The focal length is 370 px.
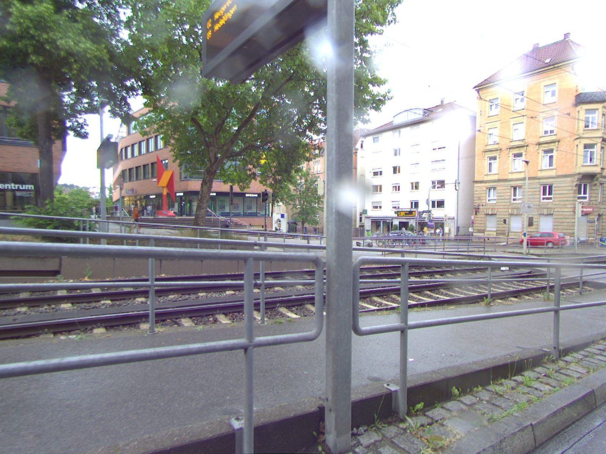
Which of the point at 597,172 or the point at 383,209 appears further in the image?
the point at 383,209

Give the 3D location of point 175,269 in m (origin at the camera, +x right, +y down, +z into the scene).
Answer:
(-3.67, 1.18, 10.54)

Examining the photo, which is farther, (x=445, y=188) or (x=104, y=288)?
(x=445, y=188)

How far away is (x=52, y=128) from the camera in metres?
16.3

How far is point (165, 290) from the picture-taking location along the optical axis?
7.95 metres

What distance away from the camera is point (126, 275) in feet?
30.7

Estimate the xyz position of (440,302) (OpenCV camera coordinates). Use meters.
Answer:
(2.92, 1.56, 8.07)

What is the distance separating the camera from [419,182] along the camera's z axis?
190 feet

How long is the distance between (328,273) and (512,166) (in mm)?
44239

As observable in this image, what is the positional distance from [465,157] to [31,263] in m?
56.6

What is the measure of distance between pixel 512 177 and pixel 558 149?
5417 mm

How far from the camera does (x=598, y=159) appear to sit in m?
43.4

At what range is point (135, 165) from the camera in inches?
2048

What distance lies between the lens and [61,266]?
888cm

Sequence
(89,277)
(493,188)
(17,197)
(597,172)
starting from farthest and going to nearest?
(493,188) > (597,172) > (17,197) > (89,277)

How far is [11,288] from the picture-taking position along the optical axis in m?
7.54

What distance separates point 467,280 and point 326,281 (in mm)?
4628

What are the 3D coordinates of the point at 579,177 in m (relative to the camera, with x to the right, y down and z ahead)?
(30.13, -5.22, 42.07)

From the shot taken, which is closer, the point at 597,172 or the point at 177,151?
the point at 177,151

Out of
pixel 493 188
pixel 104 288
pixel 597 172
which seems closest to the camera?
pixel 104 288

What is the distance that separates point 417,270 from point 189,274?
7.55 m

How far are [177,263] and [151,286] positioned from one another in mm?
1929

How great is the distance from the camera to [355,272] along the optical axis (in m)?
11.2
